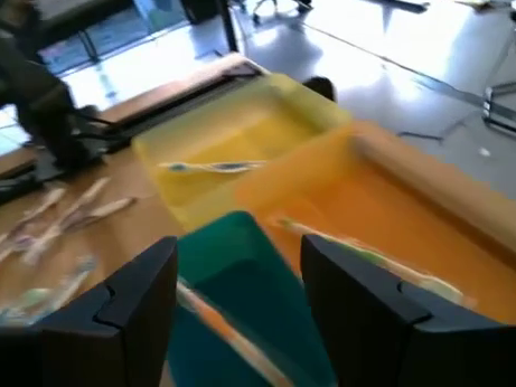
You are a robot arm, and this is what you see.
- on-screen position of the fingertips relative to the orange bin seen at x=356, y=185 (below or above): below
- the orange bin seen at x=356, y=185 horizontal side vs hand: right
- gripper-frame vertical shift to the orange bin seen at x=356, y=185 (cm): 10.1 down
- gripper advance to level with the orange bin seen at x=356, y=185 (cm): 32.1
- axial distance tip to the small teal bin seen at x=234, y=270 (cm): 24.5
